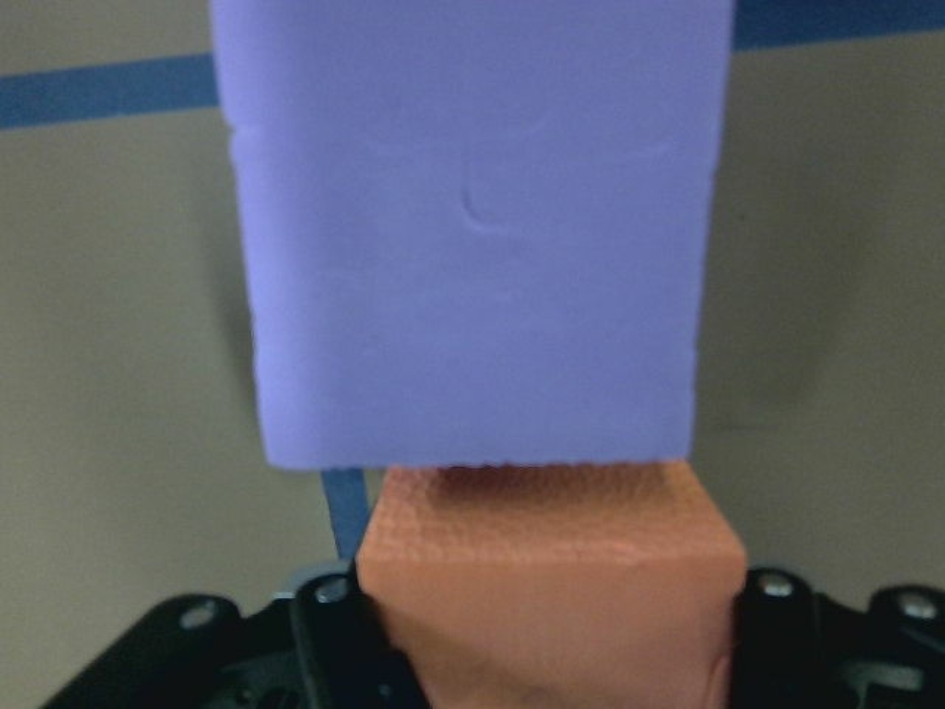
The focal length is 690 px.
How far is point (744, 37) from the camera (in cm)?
13.5
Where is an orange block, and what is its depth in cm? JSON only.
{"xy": [552, 569], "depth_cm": 9.9}
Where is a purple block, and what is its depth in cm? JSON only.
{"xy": [473, 223], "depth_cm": 8.4}
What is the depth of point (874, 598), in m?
0.103
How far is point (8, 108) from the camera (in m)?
0.140
